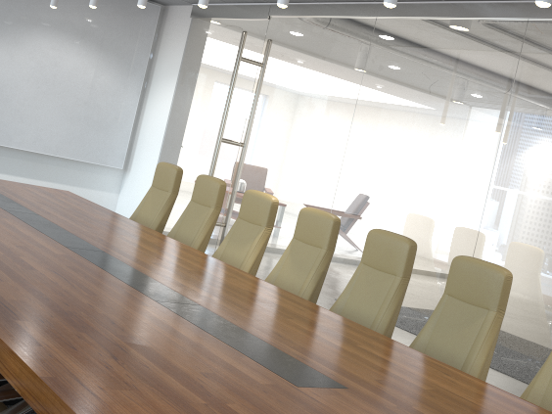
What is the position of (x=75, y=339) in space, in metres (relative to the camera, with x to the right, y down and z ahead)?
(-0.75, 0.49, 3.32)

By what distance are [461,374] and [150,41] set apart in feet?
31.0

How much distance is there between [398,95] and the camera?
27.7ft

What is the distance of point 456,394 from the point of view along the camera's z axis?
383cm

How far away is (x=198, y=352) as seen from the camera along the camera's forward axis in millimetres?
3529

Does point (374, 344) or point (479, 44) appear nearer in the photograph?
point (374, 344)

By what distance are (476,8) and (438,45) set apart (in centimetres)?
53

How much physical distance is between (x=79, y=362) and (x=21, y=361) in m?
0.20

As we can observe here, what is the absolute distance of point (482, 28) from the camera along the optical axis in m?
7.69

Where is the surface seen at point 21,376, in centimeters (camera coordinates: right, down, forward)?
(-83, 55, 290)

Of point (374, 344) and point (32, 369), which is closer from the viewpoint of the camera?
point (32, 369)

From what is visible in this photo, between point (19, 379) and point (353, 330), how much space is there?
7.44ft

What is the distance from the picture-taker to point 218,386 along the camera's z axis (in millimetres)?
3129

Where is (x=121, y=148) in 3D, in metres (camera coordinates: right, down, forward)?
(-2.26, -0.87, 12.79)

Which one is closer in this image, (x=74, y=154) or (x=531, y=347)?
(x=531, y=347)

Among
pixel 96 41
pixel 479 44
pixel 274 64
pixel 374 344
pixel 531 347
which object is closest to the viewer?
pixel 374 344

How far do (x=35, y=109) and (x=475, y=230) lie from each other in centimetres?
694

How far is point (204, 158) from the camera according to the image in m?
11.3

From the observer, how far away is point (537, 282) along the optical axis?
6837 millimetres

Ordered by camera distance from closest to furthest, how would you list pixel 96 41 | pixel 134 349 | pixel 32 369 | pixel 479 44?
pixel 32 369 → pixel 134 349 → pixel 479 44 → pixel 96 41

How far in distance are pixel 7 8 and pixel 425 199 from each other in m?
6.59

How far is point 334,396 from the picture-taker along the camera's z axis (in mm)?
3338

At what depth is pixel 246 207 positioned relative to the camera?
23.3ft
